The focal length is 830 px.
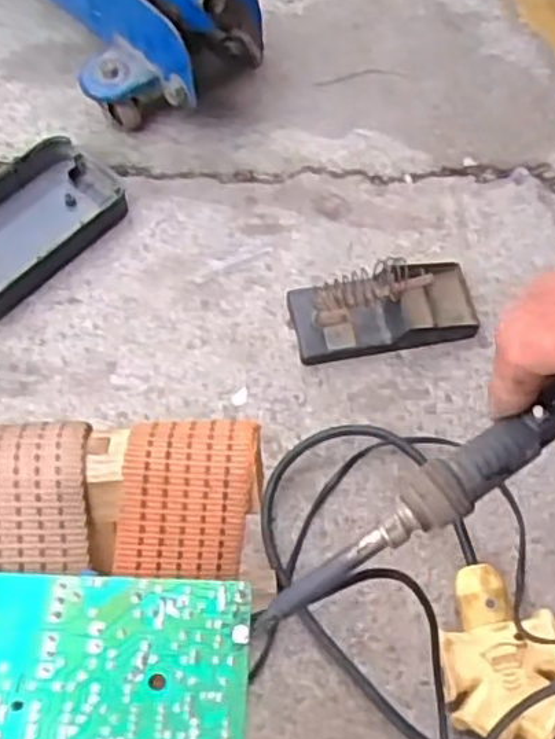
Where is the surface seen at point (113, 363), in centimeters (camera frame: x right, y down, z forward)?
(-12.7, -0.5, 65.9)

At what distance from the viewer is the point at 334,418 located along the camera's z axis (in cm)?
63.5

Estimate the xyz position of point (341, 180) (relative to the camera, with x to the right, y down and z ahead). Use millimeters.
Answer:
(57, -167, 733)

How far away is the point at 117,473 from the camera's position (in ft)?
1.06

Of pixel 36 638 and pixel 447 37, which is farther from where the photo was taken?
pixel 447 37

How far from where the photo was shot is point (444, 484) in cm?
27.5

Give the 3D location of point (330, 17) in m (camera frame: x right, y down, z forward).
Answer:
(0.053, -0.351, 0.824)

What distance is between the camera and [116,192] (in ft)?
2.28

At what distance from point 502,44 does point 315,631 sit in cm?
59.6

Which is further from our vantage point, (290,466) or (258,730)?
(290,466)

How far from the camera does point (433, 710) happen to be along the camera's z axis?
0.54m

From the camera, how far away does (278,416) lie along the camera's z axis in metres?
0.64

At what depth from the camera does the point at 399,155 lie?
0.75 m

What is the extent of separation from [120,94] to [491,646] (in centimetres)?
52.2

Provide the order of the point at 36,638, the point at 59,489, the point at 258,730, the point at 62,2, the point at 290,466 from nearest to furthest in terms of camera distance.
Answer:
the point at 36,638, the point at 59,489, the point at 258,730, the point at 290,466, the point at 62,2

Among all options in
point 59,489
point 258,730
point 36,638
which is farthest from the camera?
point 258,730

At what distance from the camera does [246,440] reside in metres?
0.33

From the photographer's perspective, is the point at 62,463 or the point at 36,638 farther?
the point at 62,463

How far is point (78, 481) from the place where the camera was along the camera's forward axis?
320mm

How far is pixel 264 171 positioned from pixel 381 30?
0.21 m

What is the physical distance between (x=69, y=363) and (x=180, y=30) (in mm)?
278

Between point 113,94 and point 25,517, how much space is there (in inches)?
19.05

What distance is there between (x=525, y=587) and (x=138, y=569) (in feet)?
1.18
